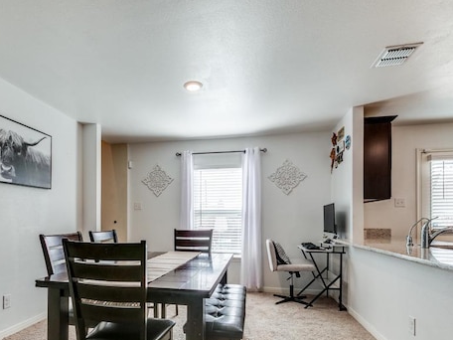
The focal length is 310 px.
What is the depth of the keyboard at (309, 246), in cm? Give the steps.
Opposite edges: (301, 245), (320, 246)
Actual size ≈ 25.3 cm
Size in the image = √((320 − 301)² + (246 − 245)²) = 19 px
Distance from the camera = focal length × actual size ÷ size in the image = 310 × 25.3 ÷ 19 = 412.8 cm
